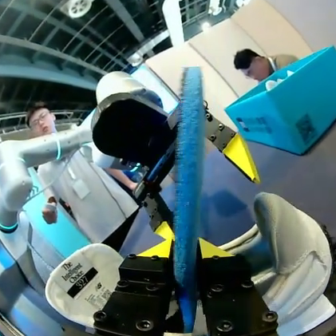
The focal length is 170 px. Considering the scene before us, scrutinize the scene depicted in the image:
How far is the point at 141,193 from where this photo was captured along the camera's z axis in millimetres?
200

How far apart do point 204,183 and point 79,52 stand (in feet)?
16.86

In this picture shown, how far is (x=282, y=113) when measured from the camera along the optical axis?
0.24m

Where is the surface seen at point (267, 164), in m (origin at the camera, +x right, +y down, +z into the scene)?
(0.220, -0.010, 0.330)

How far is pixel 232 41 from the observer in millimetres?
1663

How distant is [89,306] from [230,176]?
16.64 inches

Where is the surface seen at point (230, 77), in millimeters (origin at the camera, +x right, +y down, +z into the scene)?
(765, -1179, 1835)

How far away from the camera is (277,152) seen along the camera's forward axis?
1.099 ft

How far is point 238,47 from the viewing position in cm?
167.7

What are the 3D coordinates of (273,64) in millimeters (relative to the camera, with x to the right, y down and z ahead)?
(688, -725, 821)

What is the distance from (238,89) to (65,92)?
194.73 inches

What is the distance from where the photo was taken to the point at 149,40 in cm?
432.3

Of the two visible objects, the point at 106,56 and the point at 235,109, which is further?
the point at 106,56

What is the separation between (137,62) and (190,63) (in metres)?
3.83

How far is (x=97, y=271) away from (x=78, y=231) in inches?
104.98

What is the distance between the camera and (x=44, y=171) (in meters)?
0.78

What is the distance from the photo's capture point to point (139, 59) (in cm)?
463.4

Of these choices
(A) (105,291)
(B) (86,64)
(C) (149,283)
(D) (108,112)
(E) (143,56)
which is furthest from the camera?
(E) (143,56)

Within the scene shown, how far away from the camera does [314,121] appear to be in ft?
0.74

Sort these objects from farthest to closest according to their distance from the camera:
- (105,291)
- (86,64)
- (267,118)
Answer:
(86,64)
(267,118)
(105,291)

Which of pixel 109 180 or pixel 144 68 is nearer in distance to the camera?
pixel 109 180

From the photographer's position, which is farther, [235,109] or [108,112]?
[235,109]

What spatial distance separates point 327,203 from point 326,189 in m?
0.03
